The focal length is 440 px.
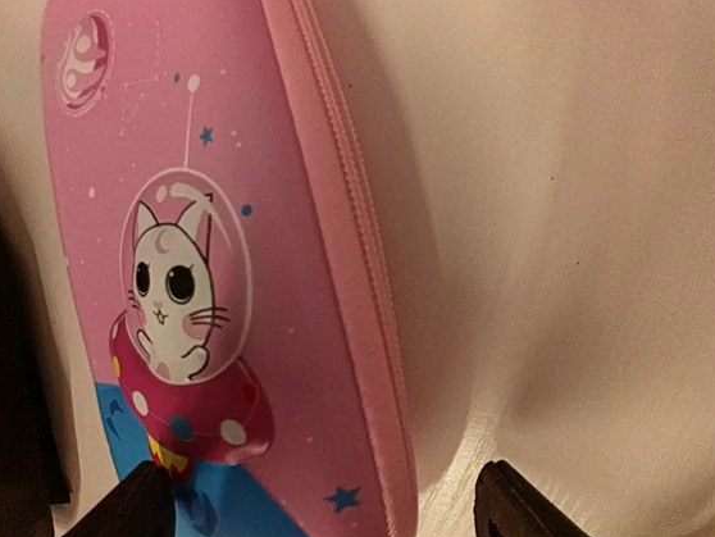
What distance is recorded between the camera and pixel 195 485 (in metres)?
0.09

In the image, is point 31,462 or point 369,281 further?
point 31,462

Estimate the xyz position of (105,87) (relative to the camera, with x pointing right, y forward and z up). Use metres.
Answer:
(-0.067, 0.098, 0.048)

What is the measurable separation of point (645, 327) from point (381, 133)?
0.261ft

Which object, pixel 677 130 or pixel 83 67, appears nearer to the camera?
pixel 677 130

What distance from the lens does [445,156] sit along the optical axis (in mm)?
102

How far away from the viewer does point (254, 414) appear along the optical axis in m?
0.08

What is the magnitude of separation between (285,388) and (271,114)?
0.169 ft

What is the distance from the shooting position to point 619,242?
0.09 m

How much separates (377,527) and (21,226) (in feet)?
0.76

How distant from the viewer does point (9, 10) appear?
19.1 centimetres

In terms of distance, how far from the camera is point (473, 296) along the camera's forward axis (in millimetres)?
103

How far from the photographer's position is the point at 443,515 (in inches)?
4.42

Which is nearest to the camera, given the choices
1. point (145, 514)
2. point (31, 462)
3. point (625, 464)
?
point (145, 514)

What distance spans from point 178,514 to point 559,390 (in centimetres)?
9.7

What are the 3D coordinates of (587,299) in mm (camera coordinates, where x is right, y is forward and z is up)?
(53, 92, -7)

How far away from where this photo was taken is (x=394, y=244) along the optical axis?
0.359 ft
